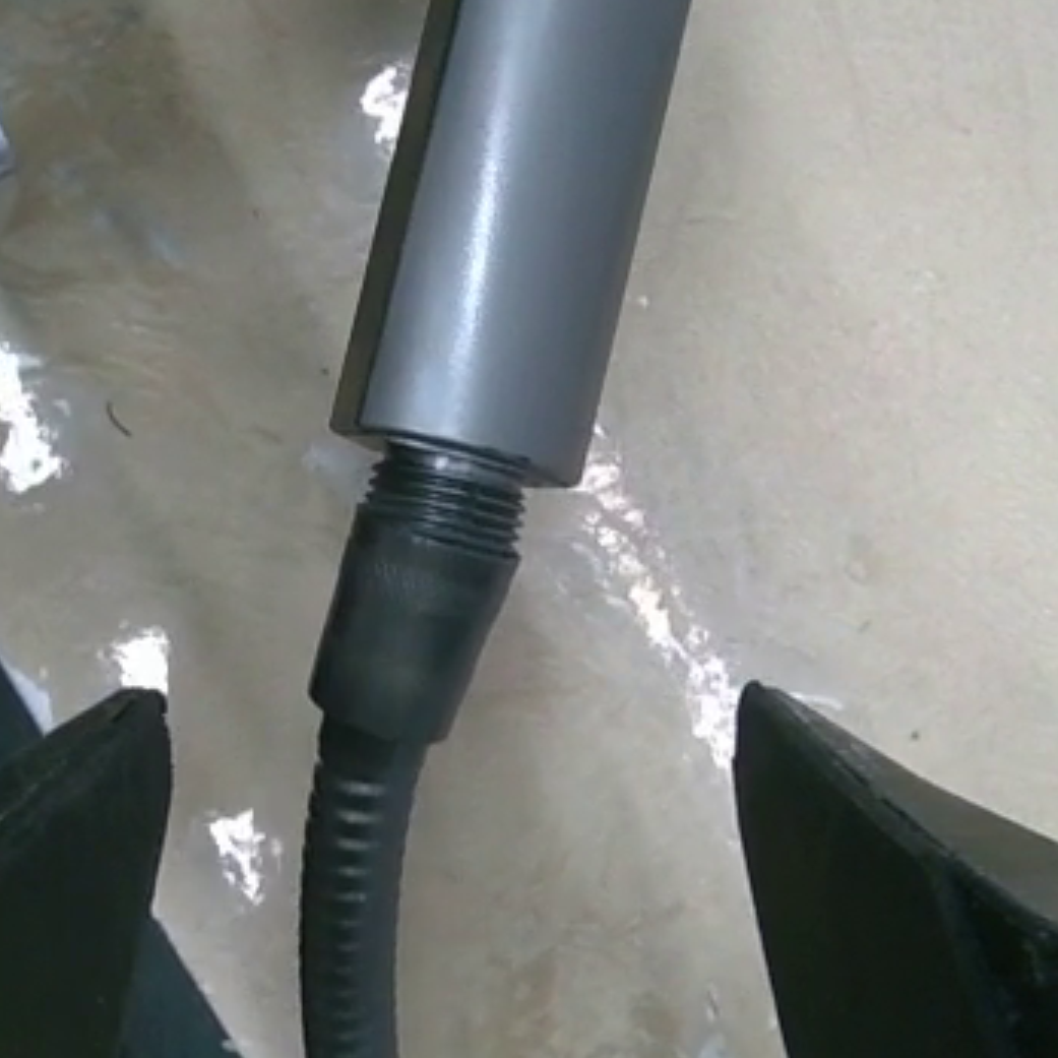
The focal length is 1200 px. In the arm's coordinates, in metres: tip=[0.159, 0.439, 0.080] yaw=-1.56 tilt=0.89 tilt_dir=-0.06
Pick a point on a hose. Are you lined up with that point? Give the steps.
Hose: at (431, 538)
Where the gripper would land if lowered straight down: (449, 714)
Offset right in the image ≈ -0.002 m
Offset up in the image ≈ 0.022 m
Image right, in the arm's axes = (cos(yaw), sin(yaw)) = (cos(-1.56), sin(-1.56)) = (0.011, -1.000)
Image up, in the arm's axes = (-sin(yaw), cos(yaw)) = (1.000, 0.011)
Move = offset right × image right + offset up × image up = -0.002 × (0.011, -1.000) + 0.022 × (1.000, 0.011) = (0.022, 0.002) m
Target = tip + move = (0.159, 0.439) + (0.022, 0.002) = (0.181, 0.441) m
Distance to move = √(0.022² + 0.002²) = 0.022 m
Lined up (within 0.02 m)? 0.022 ≥ 0.02, so no
